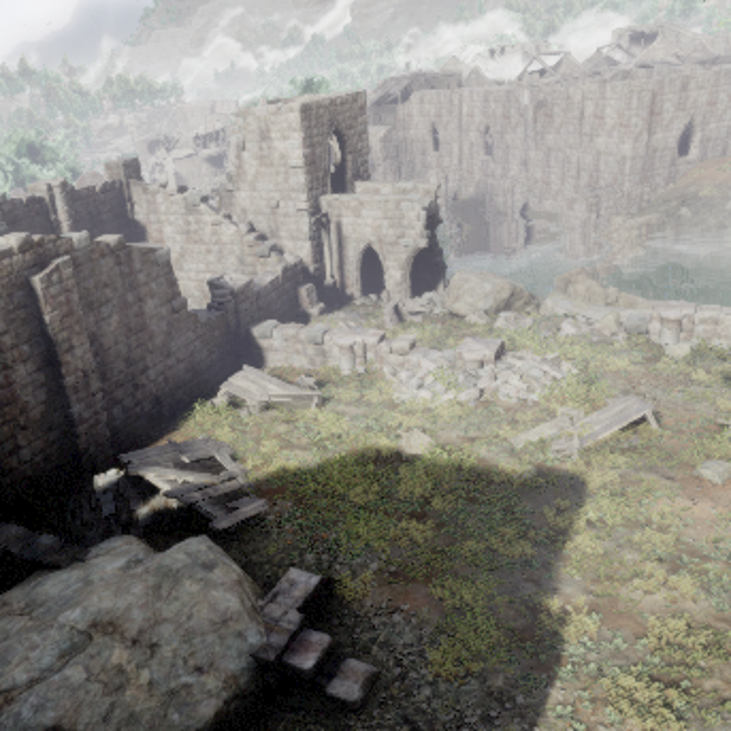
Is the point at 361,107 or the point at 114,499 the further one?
the point at 361,107

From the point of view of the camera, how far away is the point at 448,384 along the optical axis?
75.5 feet

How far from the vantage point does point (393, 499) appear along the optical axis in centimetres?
1768

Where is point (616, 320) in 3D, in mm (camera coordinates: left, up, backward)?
(-9025, 1628, -27387)

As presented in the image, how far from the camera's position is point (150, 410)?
23.0 m

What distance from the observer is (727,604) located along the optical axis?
44.4 feet

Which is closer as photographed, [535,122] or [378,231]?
[378,231]

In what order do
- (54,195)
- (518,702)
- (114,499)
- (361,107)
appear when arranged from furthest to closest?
(361,107)
(54,195)
(114,499)
(518,702)

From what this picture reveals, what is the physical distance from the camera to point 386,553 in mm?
15535

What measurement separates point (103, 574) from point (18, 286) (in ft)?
29.0

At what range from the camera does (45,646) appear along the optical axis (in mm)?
11196

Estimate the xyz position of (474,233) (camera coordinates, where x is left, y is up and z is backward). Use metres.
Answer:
(-8.73, 11.25, -61.17)

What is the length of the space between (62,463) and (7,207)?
44.7 ft

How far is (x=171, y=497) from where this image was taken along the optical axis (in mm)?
16619

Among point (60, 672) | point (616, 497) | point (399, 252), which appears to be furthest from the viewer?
point (399, 252)

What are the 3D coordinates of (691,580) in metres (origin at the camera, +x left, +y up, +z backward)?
(-5.96, -4.06, -13.94)

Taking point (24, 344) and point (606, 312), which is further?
point (606, 312)

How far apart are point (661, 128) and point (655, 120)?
0.94 m

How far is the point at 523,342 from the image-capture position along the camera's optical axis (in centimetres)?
2586

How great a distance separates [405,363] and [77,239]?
1214 cm

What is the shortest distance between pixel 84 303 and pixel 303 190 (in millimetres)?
17289

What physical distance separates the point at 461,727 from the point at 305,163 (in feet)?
92.5

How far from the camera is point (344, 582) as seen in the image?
14.6 meters
